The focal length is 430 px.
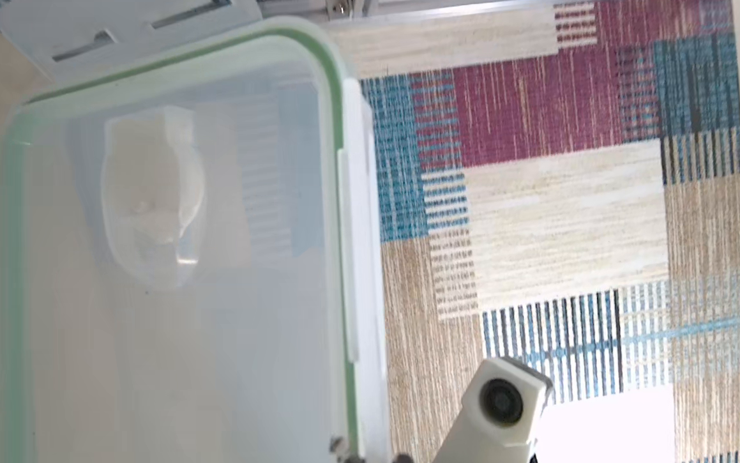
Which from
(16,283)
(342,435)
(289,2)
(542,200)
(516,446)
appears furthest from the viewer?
(542,200)

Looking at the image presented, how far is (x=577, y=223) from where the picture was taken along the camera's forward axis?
2.070 ft

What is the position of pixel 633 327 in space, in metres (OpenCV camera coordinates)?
(0.410, 0.140, 0.656)

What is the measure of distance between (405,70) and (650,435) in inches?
26.11

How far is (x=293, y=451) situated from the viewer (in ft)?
0.328

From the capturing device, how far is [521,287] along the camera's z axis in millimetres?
635

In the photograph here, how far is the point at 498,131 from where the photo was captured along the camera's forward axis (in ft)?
2.001

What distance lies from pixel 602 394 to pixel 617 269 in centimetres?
18.6

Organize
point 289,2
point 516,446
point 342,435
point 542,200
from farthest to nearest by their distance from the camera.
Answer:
point 542,200
point 289,2
point 516,446
point 342,435

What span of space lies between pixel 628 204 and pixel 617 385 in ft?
0.877

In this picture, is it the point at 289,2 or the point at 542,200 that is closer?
the point at 289,2

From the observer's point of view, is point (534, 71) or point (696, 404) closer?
point (534, 71)

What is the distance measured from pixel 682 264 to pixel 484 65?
421 mm

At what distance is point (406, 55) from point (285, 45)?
0.533 m

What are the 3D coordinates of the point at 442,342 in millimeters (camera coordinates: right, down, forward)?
(108, 154, 634)

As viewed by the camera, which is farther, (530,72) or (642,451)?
(642,451)

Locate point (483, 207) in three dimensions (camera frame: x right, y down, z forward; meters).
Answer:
(0.164, -0.033, 0.619)

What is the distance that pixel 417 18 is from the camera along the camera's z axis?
577 mm

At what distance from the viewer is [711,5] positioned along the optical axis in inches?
24.17

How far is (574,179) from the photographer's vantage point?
2.048ft

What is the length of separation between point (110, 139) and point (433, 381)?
23.46 inches

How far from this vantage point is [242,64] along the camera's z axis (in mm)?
104

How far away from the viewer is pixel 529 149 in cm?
61.5
